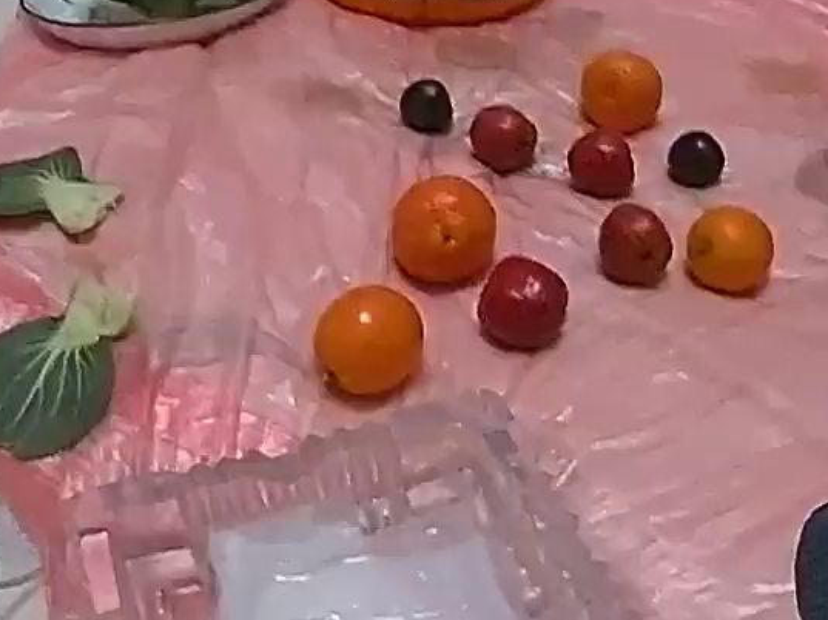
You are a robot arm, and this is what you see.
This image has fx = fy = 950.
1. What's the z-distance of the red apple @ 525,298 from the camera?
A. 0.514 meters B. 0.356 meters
B
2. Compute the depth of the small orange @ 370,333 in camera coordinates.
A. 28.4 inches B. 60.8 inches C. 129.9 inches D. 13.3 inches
D
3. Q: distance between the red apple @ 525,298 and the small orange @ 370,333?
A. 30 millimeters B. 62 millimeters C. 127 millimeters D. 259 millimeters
B
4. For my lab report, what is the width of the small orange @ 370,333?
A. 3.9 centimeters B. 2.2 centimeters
A
